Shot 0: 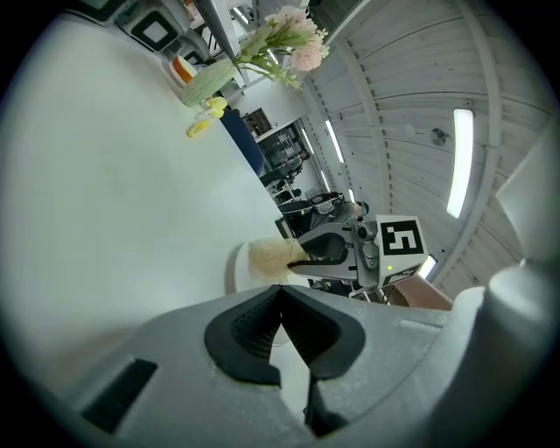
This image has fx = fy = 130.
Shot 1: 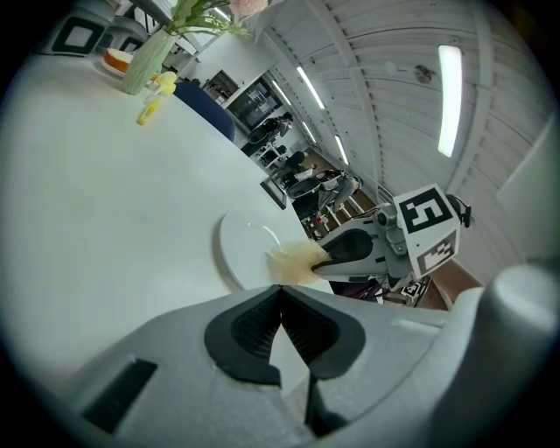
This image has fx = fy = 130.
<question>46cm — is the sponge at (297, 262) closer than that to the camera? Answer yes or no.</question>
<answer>yes</answer>
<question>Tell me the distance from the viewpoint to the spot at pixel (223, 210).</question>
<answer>17.9cm</answer>
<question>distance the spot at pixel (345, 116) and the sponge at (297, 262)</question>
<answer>434.2cm</answer>
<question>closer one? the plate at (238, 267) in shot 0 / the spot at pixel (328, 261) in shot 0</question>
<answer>the plate at (238, 267) in shot 0</answer>
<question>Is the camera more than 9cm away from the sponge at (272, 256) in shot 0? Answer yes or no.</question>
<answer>yes</answer>
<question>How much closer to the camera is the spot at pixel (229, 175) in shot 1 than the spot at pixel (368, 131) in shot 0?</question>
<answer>204.5cm</answer>
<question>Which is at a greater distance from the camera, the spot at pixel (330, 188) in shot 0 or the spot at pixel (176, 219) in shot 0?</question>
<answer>the spot at pixel (330, 188) in shot 0</answer>
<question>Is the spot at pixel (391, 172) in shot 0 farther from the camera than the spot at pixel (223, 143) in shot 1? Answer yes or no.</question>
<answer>yes</answer>
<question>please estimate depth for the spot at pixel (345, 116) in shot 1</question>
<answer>283.9cm</answer>
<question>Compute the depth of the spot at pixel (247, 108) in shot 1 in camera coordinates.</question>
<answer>383.0cm</answer>
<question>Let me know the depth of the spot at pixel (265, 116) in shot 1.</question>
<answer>404.6cm</answer>
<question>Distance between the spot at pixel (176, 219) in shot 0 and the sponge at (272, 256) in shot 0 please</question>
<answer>12.8cm</answer>
